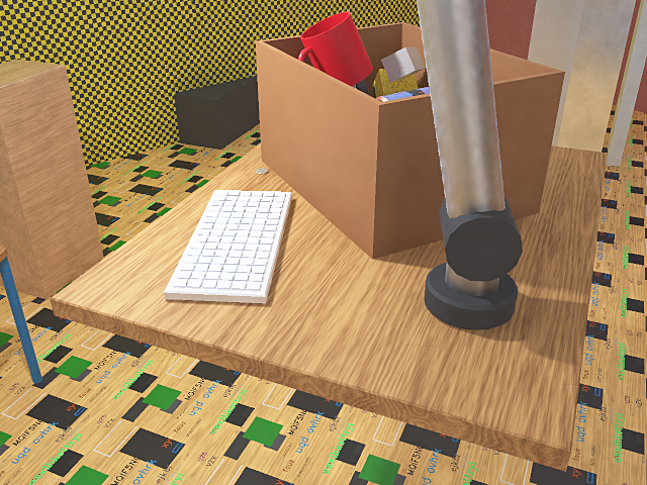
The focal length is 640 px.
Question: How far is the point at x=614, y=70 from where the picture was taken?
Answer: 81.3 inches

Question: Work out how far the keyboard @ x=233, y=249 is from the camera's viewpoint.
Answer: 35.0 inches

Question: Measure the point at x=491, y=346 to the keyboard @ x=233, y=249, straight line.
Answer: 14.4 inches

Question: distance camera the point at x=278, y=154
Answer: 44.2 inches

